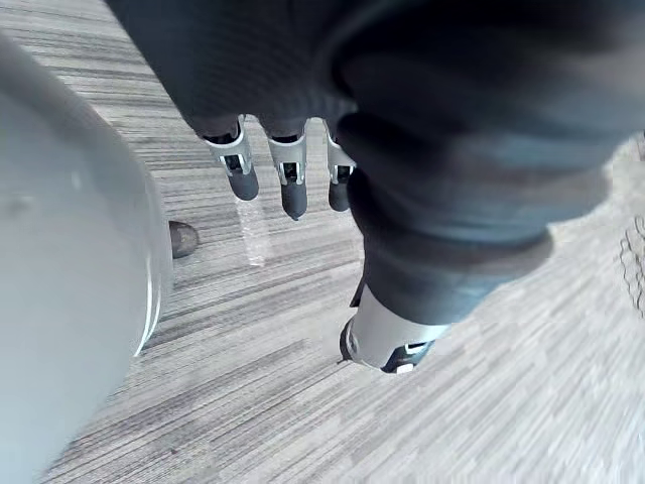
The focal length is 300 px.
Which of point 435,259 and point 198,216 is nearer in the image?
point 435,259

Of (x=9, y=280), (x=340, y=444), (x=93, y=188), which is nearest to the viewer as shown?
(x=9, y=280)

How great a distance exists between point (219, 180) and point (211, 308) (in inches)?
9.39

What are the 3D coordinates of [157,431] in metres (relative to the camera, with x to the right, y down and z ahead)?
(-0.286, 0.293, 0.504)

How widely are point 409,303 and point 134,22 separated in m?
0.100

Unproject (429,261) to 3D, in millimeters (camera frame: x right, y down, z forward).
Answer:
(26, 2, 80)

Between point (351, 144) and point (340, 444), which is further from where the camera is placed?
point (340, 444)

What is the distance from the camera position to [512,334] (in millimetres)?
1102

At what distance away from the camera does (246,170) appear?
0.637 ft

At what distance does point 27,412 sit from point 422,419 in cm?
89.9

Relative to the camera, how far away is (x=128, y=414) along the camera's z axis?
48.5cm

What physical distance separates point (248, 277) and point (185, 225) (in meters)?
0.148

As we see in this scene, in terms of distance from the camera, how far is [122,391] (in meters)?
0.482

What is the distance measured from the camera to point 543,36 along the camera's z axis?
0.139 feet

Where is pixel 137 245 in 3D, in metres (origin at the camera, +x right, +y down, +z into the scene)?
(-0.109, -0.004, 0.172)

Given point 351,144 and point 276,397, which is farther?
point 276,397

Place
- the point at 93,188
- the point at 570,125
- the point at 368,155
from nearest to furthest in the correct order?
the point at 570,125, the point at 368,155, the point at 93,188

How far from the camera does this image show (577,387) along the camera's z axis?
138.8cm

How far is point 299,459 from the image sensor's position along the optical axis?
63.4 cm

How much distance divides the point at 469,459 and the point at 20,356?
1152mm

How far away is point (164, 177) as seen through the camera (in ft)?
1.733

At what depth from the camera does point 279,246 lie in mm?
636

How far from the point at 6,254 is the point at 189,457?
1.832 ft
